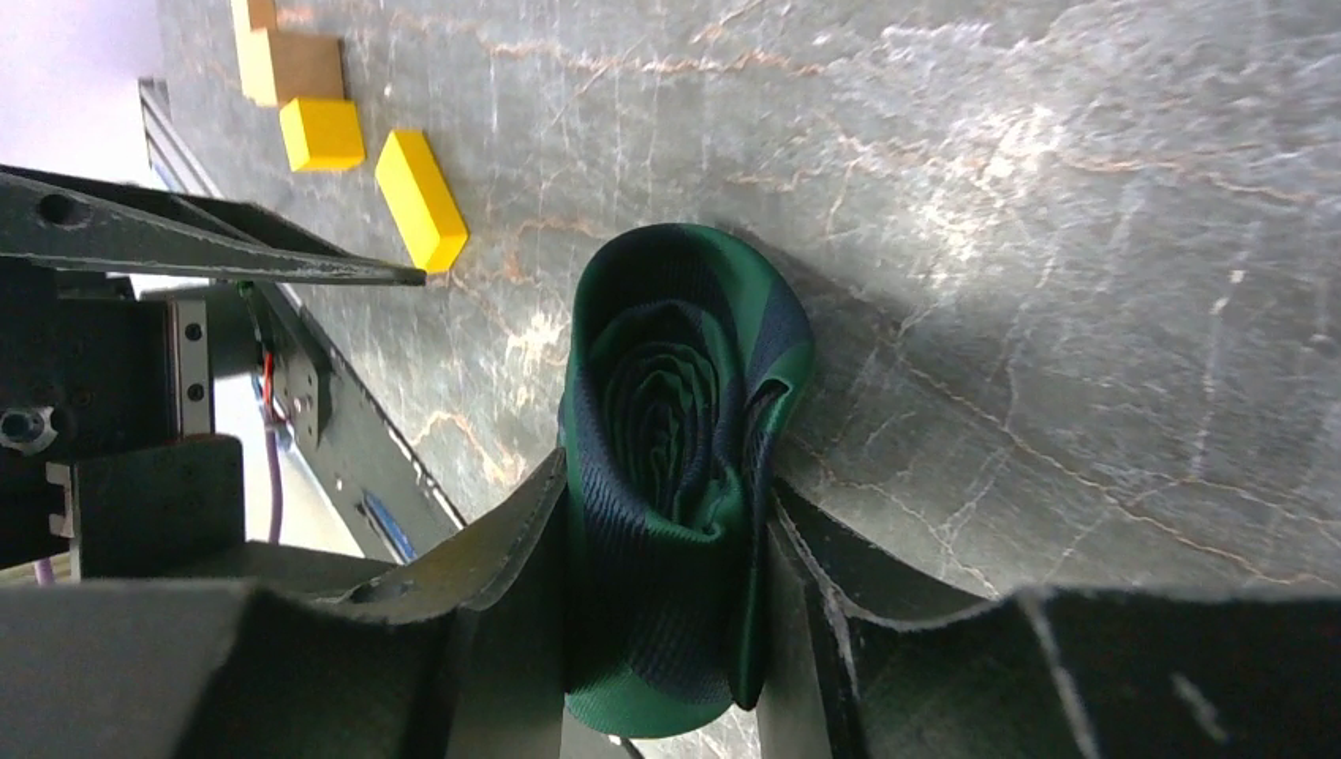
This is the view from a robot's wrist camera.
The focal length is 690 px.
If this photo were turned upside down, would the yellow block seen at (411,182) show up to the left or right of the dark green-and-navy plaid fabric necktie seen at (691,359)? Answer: right
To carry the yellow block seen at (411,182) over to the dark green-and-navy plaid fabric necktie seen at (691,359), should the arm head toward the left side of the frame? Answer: no
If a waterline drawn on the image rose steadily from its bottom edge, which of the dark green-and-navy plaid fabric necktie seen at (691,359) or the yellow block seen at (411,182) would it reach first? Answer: the dark green-and-navy plaid fabric necktie
